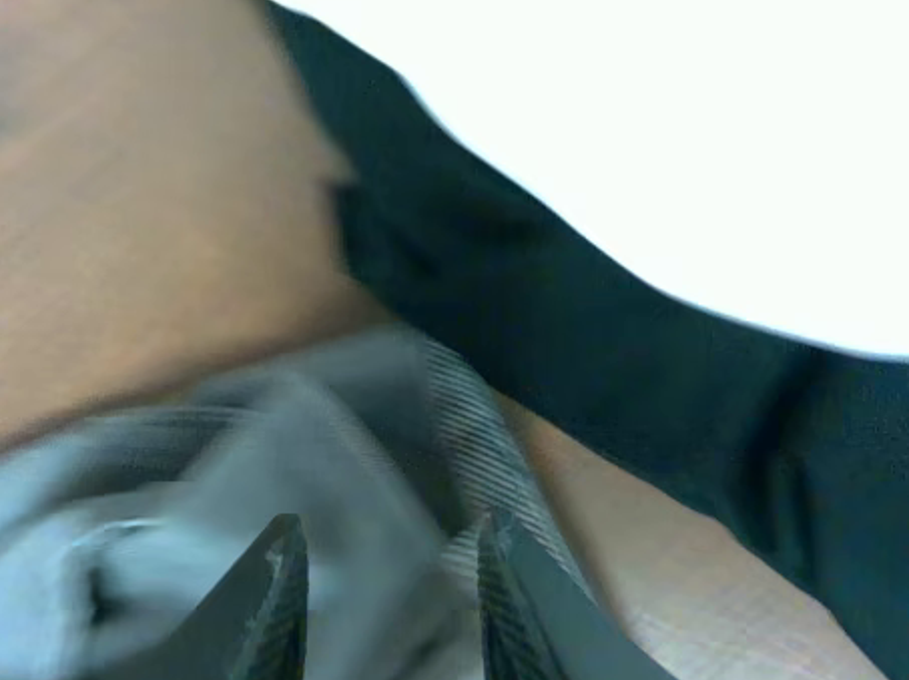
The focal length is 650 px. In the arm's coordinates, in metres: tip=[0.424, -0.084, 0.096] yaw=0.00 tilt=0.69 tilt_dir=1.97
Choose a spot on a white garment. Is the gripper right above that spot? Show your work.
White garment: at (765, 121)
Spot straight below the gripper: (496, 510)
Error right in the image ~ 0.073 m
Error up in the image ~ 0.096 m
Image right, in the arm's axes = (cos(yaw), sin(yaw)) = (cos(0.00), sin(0.00)) = (1.000, 0.000)
Image up, in the arm's axes = (-sin(yaw), cos(yaw)) = (0.000, 1.000)
Move = error right * image right + error up * image up = 0.073 * (1.000, 0.000) + 0.096 * (0.000, 1.000) = (0.073, 0.096) m
New position = tip + move = (0.424, -0.084) + (0.073, 0.096) = (0.497, 0.012) m
Length of the move = sqrt(0.073**2 + 0.096**2) = 0.121 m
Lined up (within 0.02 m)? 0.121 >= 0.02, so no
